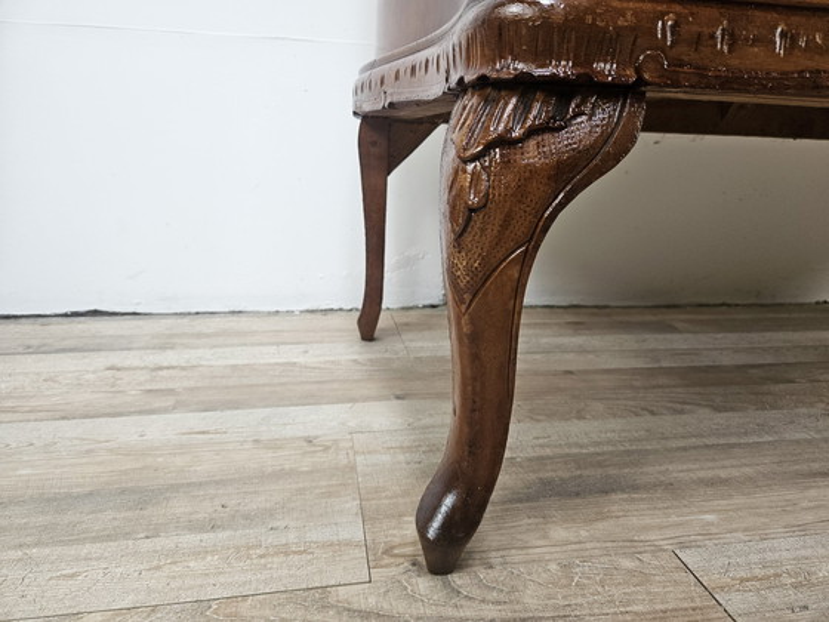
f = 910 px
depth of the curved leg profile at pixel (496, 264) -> 47.7 cm.
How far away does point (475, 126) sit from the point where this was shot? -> 46.2 cm.
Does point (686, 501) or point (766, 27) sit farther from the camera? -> Point (686, 501).
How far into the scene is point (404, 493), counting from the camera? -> 65.0 cm.
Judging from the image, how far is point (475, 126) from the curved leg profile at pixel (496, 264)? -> 7.1 cm.
